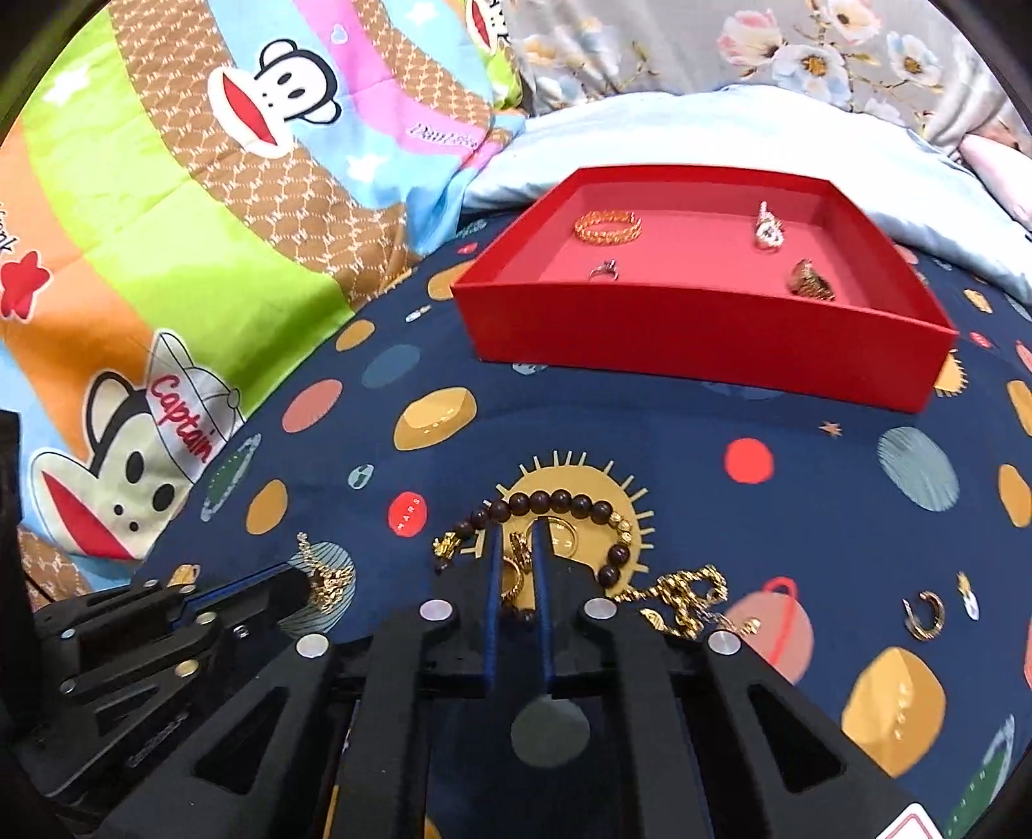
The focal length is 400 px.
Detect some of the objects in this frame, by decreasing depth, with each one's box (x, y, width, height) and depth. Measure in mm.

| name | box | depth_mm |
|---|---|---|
| gold bracelet | [573, 210, 69, 35] | 293 |
| red box | [453, 165, 504, 247] | 209 |
| dark beaded bracelet | [433, 489, 200, 100] | 150 |

